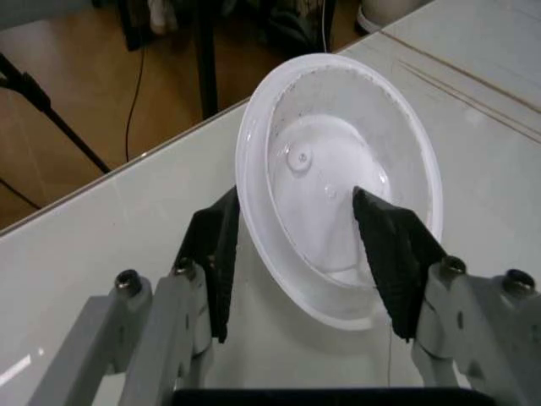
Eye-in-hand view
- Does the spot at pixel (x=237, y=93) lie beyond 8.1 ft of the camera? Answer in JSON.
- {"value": false}
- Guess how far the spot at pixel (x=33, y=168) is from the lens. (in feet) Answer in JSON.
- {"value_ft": 3.6}
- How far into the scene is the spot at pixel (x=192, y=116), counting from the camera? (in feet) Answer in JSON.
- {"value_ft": 4.3}
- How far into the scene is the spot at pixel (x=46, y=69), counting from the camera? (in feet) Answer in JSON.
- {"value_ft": 4.8}
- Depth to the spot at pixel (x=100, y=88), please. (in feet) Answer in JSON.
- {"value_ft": 4.6}
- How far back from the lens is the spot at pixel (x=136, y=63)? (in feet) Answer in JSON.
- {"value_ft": 5.0}
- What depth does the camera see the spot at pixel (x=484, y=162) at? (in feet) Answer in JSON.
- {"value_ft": 0.5}
